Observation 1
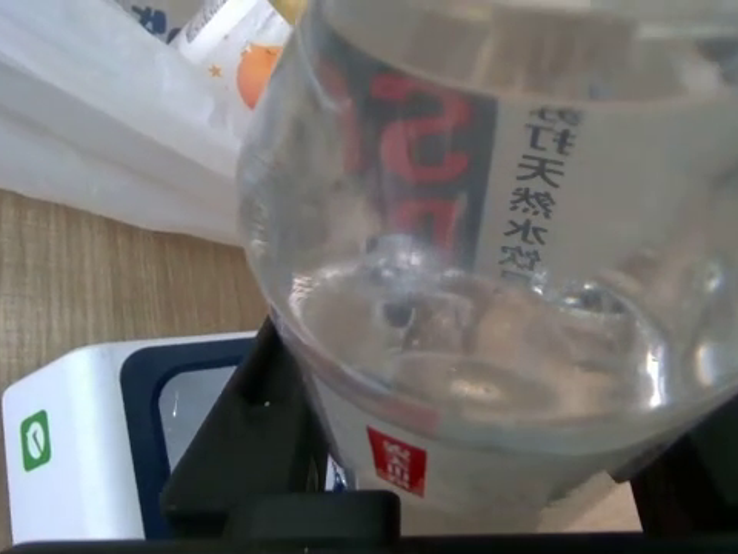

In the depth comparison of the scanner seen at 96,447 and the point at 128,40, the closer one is the scanner seen at 96,447.
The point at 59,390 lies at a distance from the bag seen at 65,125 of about 114 mm.
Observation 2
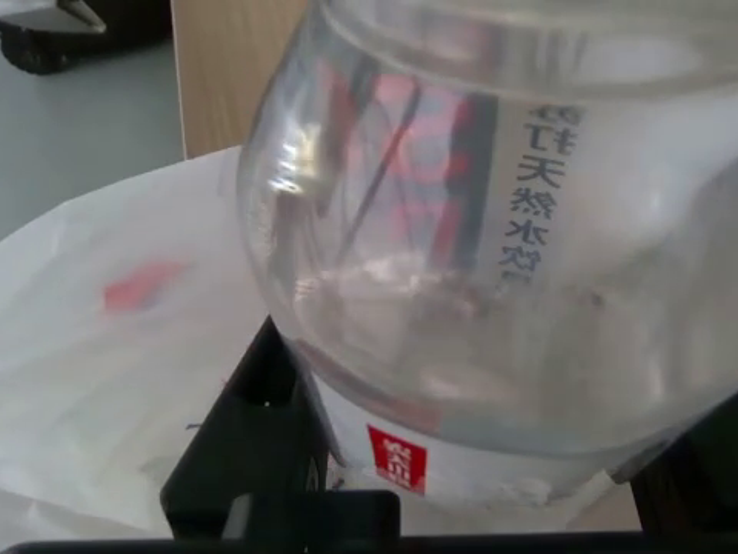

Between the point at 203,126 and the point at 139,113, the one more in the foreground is the point at 203,126.
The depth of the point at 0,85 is 1295 mm.
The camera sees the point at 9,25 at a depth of 1224 mm.
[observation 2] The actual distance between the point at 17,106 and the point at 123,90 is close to 241 mm.
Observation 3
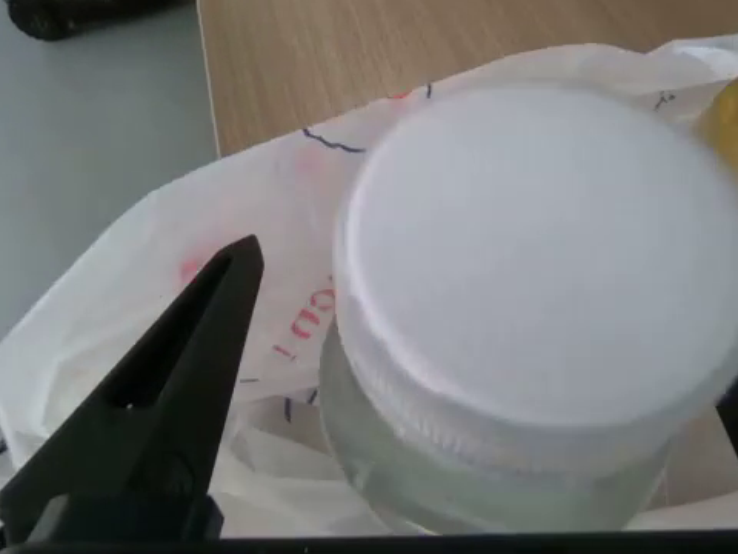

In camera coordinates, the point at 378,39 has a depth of 325 mm.
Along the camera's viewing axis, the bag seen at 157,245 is 182 mm out.
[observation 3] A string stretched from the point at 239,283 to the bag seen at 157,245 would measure 84 mm.
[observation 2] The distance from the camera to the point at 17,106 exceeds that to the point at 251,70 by 929 mm.
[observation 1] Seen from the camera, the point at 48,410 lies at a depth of 182 mm.
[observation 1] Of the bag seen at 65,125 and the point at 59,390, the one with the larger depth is the bag seen at 65,125.
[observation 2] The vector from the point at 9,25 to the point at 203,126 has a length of 1278 mm.
